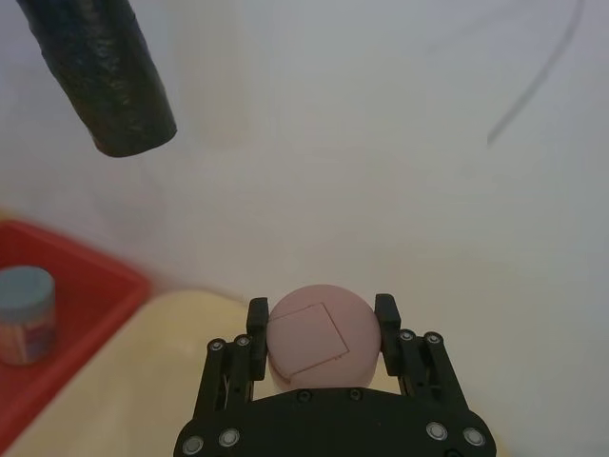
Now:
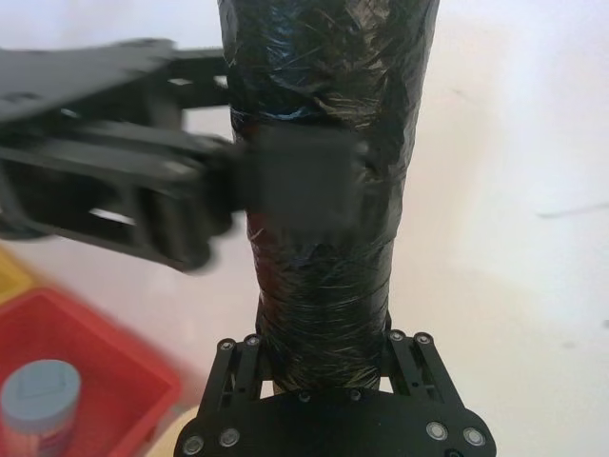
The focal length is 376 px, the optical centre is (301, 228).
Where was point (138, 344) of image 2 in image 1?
[106, 257]
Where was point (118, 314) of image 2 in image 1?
[84, 234]
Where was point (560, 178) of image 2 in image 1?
[423, 18]
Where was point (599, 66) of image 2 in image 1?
out of view
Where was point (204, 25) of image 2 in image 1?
out of view
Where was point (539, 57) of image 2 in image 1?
out of view
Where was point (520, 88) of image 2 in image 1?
out of view
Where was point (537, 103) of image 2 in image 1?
out of view
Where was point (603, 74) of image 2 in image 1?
out of view
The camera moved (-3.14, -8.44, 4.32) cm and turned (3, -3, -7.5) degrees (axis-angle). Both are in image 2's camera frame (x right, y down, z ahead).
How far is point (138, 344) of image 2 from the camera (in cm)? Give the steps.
Same point in image 1: (106, 257)
Lens distortion: small
Without the rotation = (106, 257) rotated by (-3, 3, 7.5) degrees = (126, 252)
Parallax in y = 252 - 344 = -92 px
Pixels from centre = 252 - 228 = 24 px
Depth = (focal length * move down - pixels from centre * move ahead) / parallax = (376 * (-8.44) - 24 * 4.32) / (-92) = (-3173.44 - 103.68) / (-92) = -3277.12 / (-92) = 35.6 cm
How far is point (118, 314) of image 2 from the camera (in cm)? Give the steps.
Same point in image 1: (84, 234)
Lens distortion: small
Without the rotation = (84, 234) rotated by (-3, 3, 7.5) degrees = (109, 227)
Parallax in y = 227 - 314 = -87 px
Pixels from centre = 227 - 228 = -1 px
Depth = (focal length * move down - pixels from centre * move ahead) / parallax = (376 * (-8.44) - (-1) * 4.32) / (-87) = (-3173.44 - (-4.32)) / (-87) = -3169.12 / (-87) = 36.4 cm
